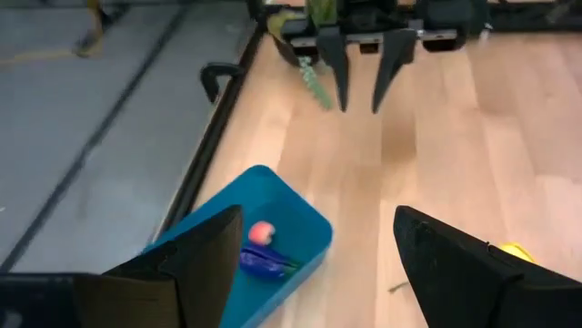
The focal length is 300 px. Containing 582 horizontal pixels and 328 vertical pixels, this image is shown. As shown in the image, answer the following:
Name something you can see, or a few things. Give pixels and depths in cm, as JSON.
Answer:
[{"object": "grey-green leafy sprig", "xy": [314, 76], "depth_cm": 49.0}]

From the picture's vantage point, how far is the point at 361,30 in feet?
1.007

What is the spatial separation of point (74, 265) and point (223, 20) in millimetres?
1953

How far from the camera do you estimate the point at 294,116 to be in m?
0.467

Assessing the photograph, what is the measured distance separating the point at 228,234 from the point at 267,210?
289 millimetres

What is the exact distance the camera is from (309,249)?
335mm

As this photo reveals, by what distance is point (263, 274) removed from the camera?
12.12 inches

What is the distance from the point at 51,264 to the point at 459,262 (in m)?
1.708

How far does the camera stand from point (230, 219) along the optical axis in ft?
0.292

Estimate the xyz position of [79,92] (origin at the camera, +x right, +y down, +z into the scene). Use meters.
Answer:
(-1.459, -0.508, 1.986)

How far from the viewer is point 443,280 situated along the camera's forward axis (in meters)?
0.077

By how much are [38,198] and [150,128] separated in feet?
2.159

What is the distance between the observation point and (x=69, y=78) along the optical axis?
82.28 inches

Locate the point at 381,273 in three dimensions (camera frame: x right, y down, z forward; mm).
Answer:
(94, 114, 316)

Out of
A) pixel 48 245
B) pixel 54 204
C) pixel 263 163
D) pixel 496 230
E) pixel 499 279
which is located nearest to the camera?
pixel 499 279

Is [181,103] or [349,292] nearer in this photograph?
[349,292]

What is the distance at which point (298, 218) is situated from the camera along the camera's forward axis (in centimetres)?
36.1

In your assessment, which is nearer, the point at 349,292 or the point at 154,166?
the point at 349,292
